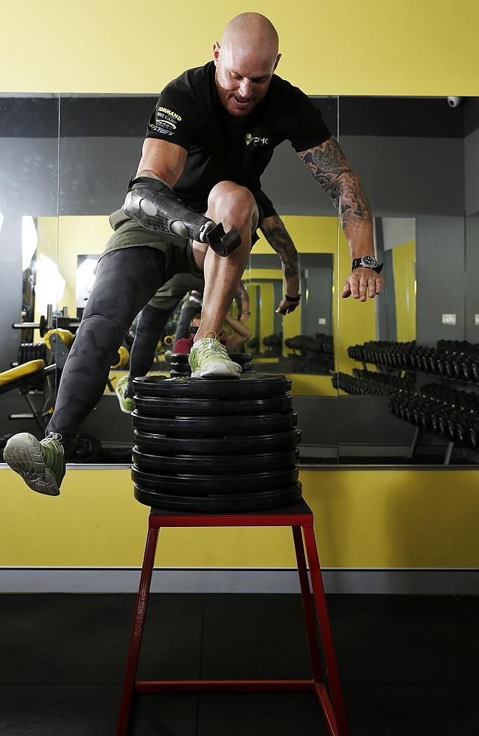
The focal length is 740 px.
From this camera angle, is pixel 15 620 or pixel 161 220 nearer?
pixel 161 220

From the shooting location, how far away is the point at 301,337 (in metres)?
2.80

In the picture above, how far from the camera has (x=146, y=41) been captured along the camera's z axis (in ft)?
9.16

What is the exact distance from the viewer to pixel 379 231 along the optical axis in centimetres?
284

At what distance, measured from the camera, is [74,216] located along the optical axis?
2.78m

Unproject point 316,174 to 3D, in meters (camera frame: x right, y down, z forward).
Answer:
(0.23, -0.59, 2.25)

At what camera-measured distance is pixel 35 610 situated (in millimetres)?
2672

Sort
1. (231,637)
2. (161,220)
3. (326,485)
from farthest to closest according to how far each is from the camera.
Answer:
(326,485) > (231,637) > (161,220)

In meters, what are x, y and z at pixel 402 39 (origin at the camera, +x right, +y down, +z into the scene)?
(0.62, -1.25, 2.81)

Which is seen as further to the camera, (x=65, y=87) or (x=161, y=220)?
(x=65, y=87)

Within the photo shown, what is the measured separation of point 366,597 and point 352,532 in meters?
0.25

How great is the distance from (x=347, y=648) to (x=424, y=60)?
2153mm

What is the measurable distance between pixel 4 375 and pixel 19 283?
356mm

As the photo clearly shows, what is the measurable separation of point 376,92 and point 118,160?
40.0 inches

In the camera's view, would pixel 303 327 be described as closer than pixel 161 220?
No

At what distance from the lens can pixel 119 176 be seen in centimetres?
279

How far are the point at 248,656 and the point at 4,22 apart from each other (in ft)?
7.95

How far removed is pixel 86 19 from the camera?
2.78 m

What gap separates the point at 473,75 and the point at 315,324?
3.72ft

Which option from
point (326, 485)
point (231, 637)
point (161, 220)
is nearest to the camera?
point (161, 220)

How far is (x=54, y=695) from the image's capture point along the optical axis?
204 centimetres

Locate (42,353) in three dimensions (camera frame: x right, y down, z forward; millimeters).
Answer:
(-751, -55, 2822)

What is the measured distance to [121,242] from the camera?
2037mm
